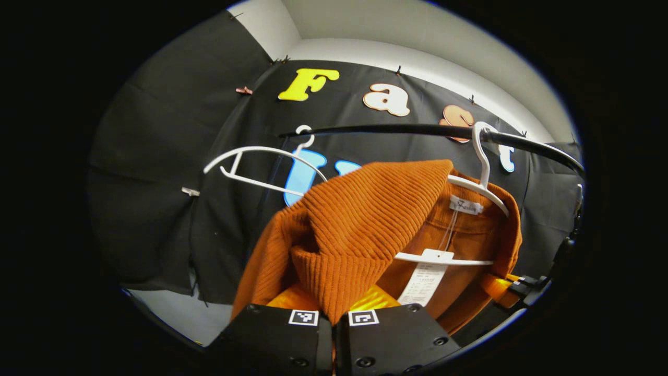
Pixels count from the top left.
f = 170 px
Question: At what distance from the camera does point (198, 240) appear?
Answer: Approx. 756 millimetres

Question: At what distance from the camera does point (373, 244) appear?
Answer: Approx. 87 millimetres

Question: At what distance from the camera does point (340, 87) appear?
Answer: Approx. 724 millimetres

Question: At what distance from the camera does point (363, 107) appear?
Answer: Approx. 694 millimetres

